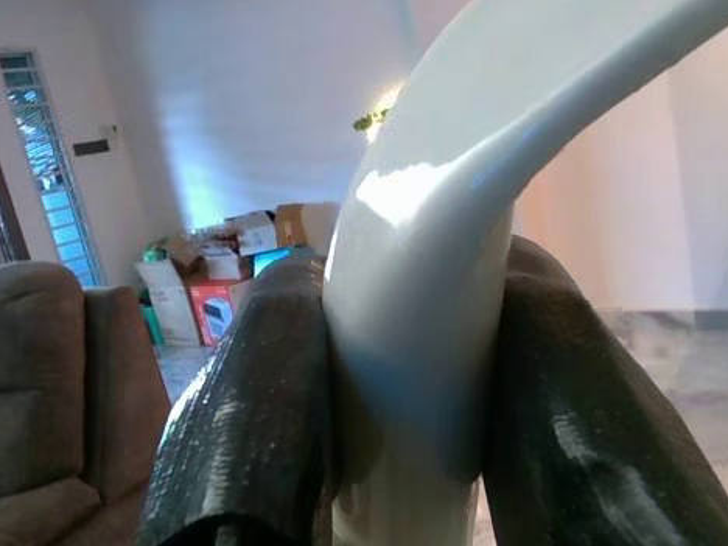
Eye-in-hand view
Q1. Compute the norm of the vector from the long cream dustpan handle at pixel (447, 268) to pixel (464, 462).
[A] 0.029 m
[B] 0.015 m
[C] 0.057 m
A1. [A]

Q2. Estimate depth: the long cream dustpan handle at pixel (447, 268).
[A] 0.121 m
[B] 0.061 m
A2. [B]

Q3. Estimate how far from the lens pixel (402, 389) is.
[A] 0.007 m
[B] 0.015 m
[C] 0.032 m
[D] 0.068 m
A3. [D]

